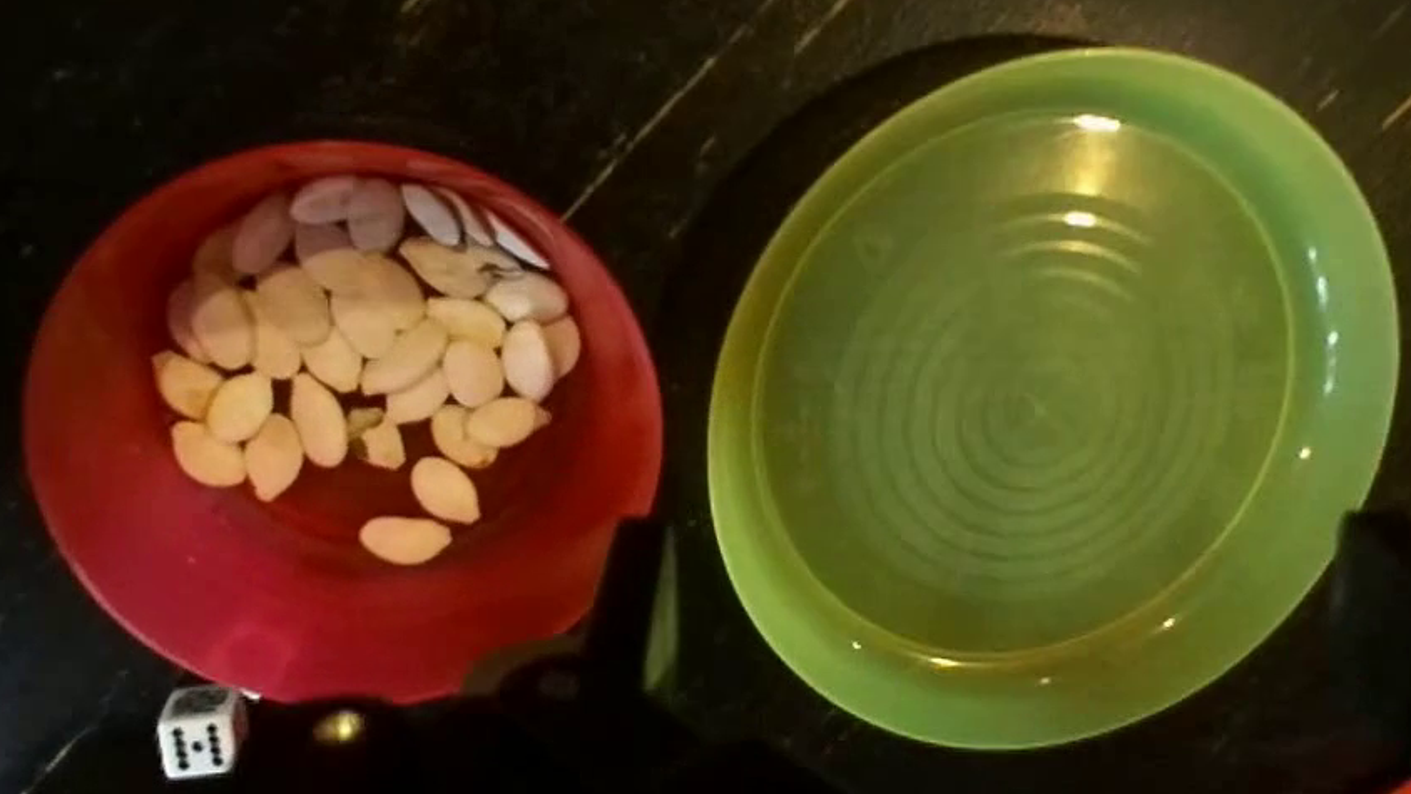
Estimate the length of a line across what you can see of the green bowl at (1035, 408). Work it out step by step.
True span ≈ 18.9 cm
Edge pixels: (864, 720), (1232, 75)
Span in the image = sqrt((1232 - 864)^2 + (720 - 75)^2) = 743 px
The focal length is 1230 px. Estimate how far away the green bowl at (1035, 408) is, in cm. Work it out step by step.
Distance = focal length * true span / span in the image = 1230 * 18.9 / 743 = 31.3 cm
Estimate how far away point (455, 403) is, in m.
0.29
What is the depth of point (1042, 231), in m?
0.31
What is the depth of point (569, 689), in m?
0.12
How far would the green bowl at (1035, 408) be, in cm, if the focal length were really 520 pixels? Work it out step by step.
Distance = focal length * true span / span in the image = 520 * 18.9 / 743 = 13.2 cm
